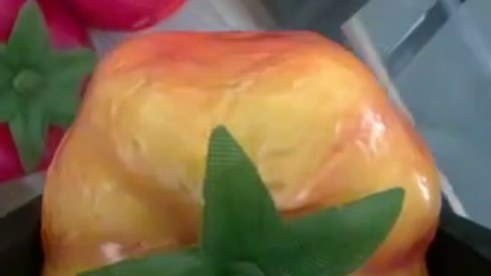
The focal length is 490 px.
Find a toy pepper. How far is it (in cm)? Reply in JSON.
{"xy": [244, 202], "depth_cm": 7.2}
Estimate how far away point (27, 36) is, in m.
0.14
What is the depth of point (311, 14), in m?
0.23
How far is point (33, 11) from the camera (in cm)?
14.0
